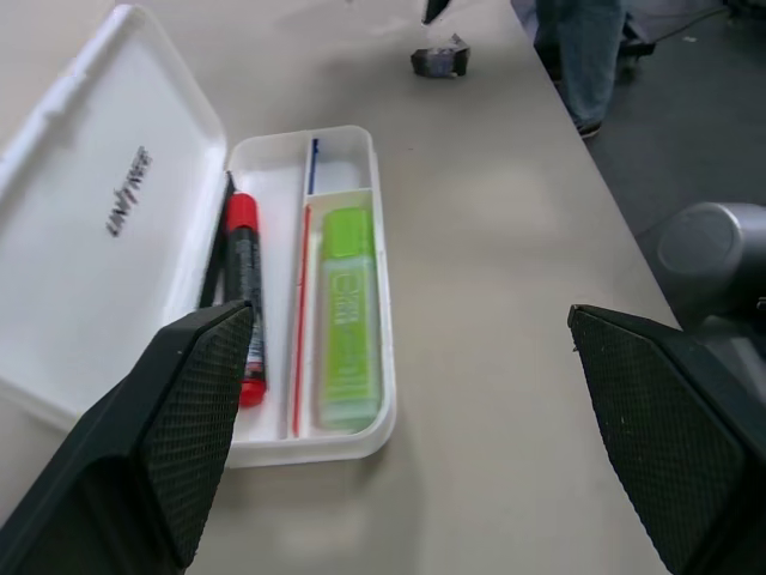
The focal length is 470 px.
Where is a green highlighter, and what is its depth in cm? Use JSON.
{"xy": [350, 389], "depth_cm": 18.3}
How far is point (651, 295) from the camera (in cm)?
20.5
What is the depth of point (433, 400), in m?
0.189
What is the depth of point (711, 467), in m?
0.061
